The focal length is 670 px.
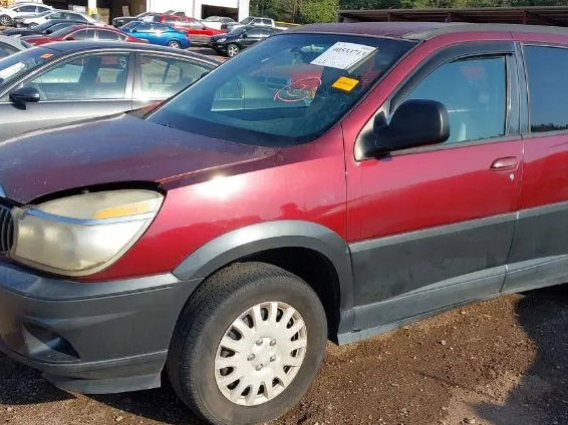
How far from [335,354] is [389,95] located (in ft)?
5.10

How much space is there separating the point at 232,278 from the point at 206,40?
36.8m

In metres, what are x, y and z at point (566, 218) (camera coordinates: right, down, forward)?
(1.72, 0.03, 4.00)

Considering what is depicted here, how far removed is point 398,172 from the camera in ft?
10.6

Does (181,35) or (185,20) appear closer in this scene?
(181,35)

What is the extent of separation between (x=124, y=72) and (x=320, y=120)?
393cm

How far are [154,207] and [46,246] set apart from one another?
0.44m

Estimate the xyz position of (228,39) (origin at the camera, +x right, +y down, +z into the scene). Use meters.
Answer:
(-2.68, -8.41, 33.07)

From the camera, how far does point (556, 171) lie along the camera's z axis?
384 centimetres

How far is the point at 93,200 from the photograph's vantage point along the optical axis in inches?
107

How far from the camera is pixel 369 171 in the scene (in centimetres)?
315

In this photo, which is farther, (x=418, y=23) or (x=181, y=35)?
(x=181, y=35)

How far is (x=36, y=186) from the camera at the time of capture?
2.83m

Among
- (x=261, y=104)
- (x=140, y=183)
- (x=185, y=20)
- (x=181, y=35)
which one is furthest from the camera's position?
(x=185, y=20)

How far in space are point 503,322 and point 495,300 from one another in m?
0.37

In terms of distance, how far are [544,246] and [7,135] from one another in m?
4.59

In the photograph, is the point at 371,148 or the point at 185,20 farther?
the point at 185,20

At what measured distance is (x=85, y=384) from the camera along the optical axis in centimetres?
280

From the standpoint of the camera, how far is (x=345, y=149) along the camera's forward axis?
3.10m

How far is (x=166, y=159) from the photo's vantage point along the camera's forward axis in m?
2.96

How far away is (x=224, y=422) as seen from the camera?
304cm

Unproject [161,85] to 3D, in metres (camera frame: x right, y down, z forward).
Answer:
(-1.23, -1.27, 6.84)

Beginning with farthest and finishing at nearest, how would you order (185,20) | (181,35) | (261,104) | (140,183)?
1. (185,20)
2. (181,35)
3. (261,104)
4. (140,183)
